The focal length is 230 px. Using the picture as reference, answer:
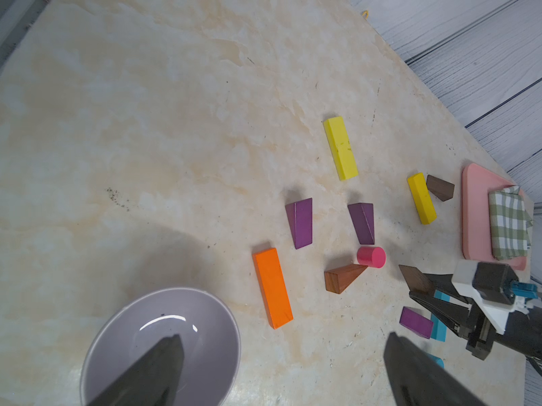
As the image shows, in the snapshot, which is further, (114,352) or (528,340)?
(528,340)

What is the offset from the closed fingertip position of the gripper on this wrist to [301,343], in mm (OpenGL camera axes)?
(39, -122, -203)

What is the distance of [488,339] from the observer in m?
0.245

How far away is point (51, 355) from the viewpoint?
0.196m

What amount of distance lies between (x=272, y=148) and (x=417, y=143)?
328mm

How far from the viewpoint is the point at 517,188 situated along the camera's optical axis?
1.948ft

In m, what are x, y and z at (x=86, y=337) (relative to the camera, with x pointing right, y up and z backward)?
(-0.168, -0.115, -0.207)

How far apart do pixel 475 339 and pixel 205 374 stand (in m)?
0.314

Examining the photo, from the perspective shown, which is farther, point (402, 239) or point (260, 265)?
point (402, 239)

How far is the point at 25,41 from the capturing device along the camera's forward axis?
22.1 centimetres

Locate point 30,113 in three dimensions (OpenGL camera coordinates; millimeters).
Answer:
(-215, 74, -215)

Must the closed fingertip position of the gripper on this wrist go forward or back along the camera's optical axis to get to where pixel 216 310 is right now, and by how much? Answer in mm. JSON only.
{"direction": "forward", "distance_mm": 115}

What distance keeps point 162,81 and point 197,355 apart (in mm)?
277

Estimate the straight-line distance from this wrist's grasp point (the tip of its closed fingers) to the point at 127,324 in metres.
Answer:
0.168

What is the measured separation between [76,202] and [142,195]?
0.054 metres

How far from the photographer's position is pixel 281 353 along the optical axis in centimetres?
28.3

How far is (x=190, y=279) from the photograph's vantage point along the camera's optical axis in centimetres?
25.0

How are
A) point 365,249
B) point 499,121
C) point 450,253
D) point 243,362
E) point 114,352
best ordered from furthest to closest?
point 499,121
point 450,253
point 365,249
point 243,362
point 114,352

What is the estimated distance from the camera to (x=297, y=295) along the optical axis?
30.3cm

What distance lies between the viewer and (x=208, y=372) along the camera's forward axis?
210 millimetres

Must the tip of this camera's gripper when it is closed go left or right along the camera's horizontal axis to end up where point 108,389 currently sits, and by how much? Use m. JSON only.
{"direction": "left", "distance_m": 0.048}

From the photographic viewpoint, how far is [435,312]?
0.302m

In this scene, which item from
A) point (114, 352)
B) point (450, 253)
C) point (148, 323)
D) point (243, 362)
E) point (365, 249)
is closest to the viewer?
point (114, 352)

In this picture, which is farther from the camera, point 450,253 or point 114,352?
point 450,253

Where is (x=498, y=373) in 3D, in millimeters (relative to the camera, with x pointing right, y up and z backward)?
(532, -373, -493)

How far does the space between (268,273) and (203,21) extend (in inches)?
11.94

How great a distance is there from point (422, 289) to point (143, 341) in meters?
0.365
